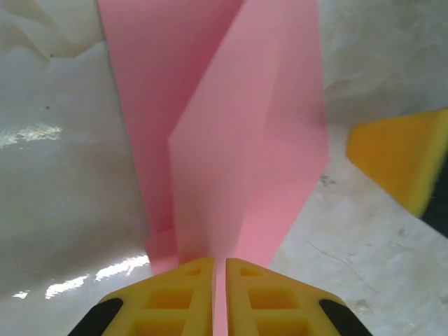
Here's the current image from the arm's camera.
| Euclidean the creased pink paper at [245, 141]–the surface at [423, 124] | 6.4 centimeters |
| the creased pink paper at [245, 141] camera range | 12.2 centimeters |
| nearer of the surface at [34, 210] and the surface at [181, 299] | the surface at [181, 299] |
| depth at the surface at [423, 124] | 8.2 centimeters |
| further back: the surface at [404, 43] or the surface at [225, 87] | the surface at [404, 43] |
| camera depth of the surface at [96, 101] | 9.7 centimeters |
| the surface at [274, 21] distance from viewpoint | 11.7 centimeters |
| the surface at [225, 87] → the surface at [34, 210] length | 8.6 centimeters |
